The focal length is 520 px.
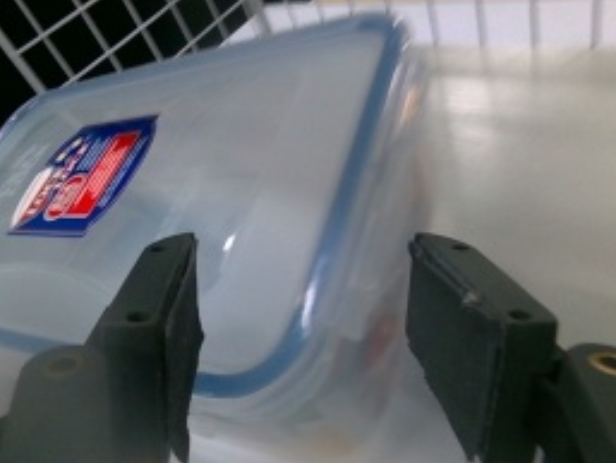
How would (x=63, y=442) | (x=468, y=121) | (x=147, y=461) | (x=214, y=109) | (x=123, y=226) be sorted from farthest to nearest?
(x=468, y=121) > (x=214, y=109) > (x=123, y=226) > (x=147, y=461) > (x=63, y=442)

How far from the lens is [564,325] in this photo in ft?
0.505

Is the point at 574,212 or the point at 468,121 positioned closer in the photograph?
the point at 574,212

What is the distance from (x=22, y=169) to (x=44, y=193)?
1.20 inches

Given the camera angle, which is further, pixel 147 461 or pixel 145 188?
pixel 145 188

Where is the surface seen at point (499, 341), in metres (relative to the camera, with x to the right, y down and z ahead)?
(0.026, 0.015, 0.073)

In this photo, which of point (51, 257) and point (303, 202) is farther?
point (51, 257)

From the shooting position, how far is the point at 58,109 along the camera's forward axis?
9.92 inches

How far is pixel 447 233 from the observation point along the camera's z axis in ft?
0.630

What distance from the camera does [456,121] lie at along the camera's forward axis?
0.235 meters

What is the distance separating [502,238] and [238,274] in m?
0.095

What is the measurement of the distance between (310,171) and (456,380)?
8.9 cm

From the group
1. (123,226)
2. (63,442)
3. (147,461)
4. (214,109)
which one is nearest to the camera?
(63,442)

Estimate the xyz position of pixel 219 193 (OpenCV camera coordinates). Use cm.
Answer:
(-3.0, -1.3, 17.2)

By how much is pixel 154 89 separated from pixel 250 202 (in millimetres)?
99

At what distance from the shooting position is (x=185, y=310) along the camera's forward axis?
8.5cm

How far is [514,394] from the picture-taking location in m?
0.074

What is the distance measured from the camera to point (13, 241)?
0.194 m

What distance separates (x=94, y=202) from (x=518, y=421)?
16.5cm

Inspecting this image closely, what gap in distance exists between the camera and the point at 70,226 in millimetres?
188

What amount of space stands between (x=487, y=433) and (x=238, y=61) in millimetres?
180

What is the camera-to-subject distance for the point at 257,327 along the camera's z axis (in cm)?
11.5

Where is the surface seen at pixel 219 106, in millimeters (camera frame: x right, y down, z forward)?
(-35, -49, 203)
